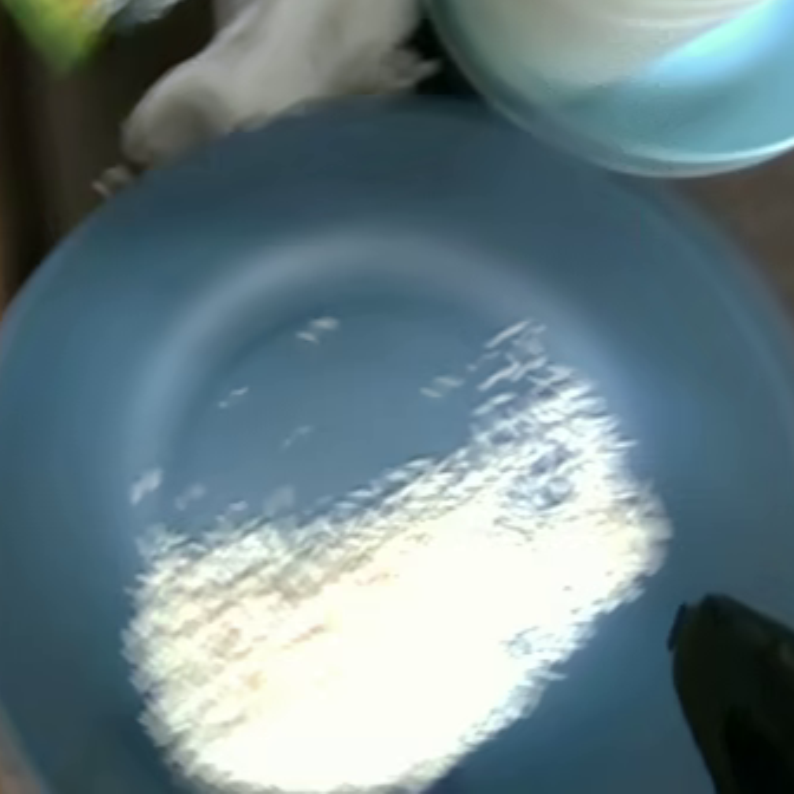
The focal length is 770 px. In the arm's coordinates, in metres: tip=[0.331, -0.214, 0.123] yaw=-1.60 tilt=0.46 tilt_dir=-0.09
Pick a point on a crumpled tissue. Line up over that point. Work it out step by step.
Crumpled tissue: at (284, 29)
Spot straight below the gripper: (294, 487)
Offset right in the picture ≈ -0.003 m
Offset up in the picture ≈ 0.110 m
Picture right, in the arm's axes = (cos(yaw), sin(yaw)) = (cos(-1.60), sin(-1.60)) = (-0.029, -1.000)
Picture up, in the arm's axes = (-sin(yaw), cos(yaw)) = (1.000, -0.029)
Move = offset right × picture right + offset up × picture up = -0.003 × (-0.029, -1.000) + 0.110 × (1.000, -0.029) = (0.110, 0.000) m
New position = tip + move = (0.331, -0.214) + (0.110, 0.000) = (0.441, -0.214) m
Length of the move = √(0.110² + 0.000²) = 0.110 m
Lined up before the move (within 0.02 m)? 0.110 ≥ 0.02, so no
